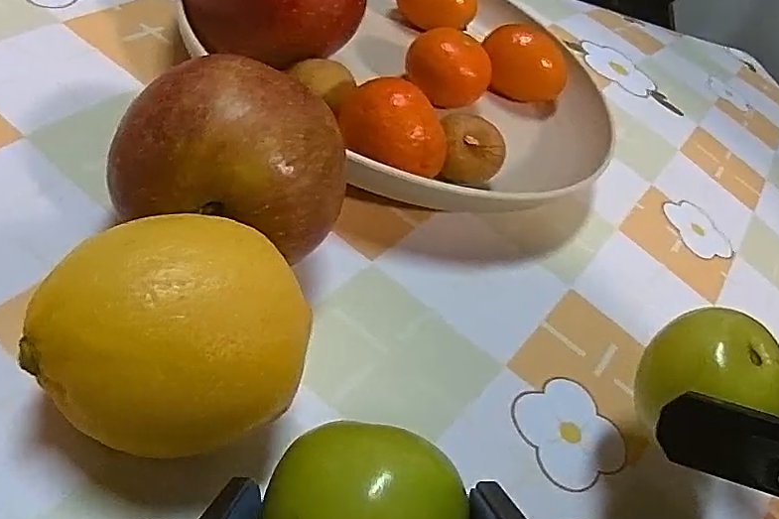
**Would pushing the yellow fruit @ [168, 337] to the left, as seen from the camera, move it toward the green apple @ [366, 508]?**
no

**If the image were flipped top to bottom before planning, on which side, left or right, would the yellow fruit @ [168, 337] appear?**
left

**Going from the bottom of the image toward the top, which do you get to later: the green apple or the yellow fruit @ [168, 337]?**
the yellow fruit

